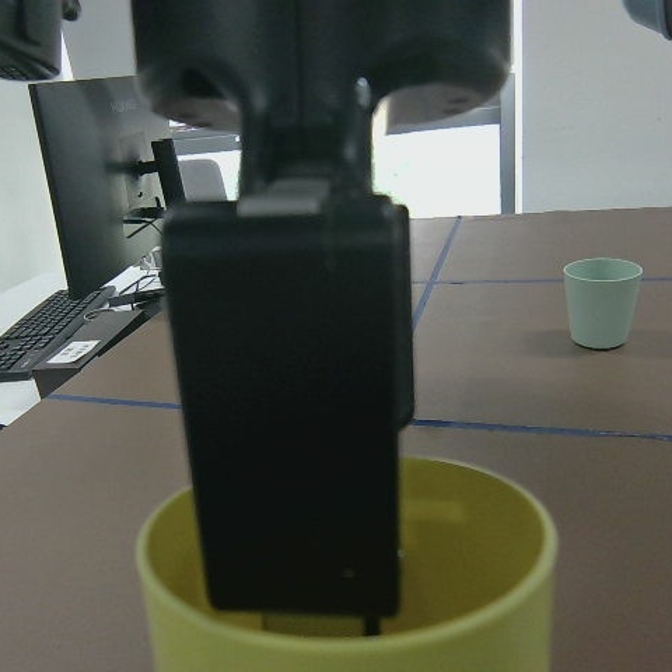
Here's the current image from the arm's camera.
<question>How much does the green cup at <599, 286> measure along its longest side?</question>
<answer>10.4 cm</answer>
<question>How far into the scene is the green cup at <599, 286>, counting from the camera?</question>
<answer>68.2 cm</answer>
